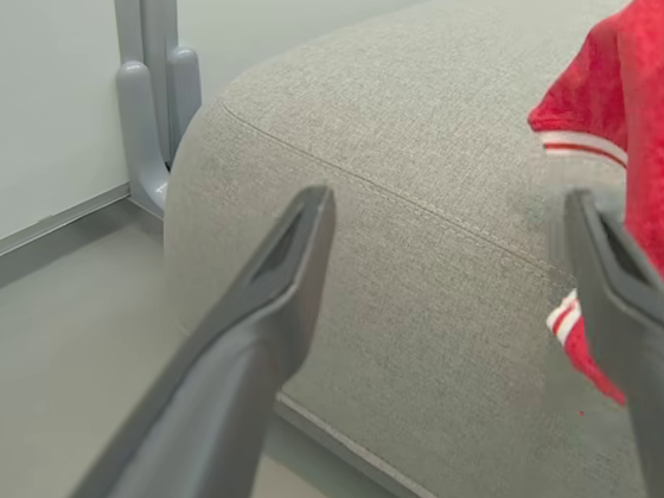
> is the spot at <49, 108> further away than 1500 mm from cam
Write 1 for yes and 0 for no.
0
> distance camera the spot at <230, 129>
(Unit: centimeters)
The camera is 44.1 cm from the spot at <230, 129>.
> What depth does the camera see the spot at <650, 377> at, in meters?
Maybe 0.070 m.
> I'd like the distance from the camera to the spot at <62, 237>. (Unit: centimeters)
I'd say 79.8 cm.
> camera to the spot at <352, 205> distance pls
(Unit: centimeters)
Roughly 38.5 cm.
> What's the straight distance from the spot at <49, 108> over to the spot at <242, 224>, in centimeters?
Looks like 33.1 cm.
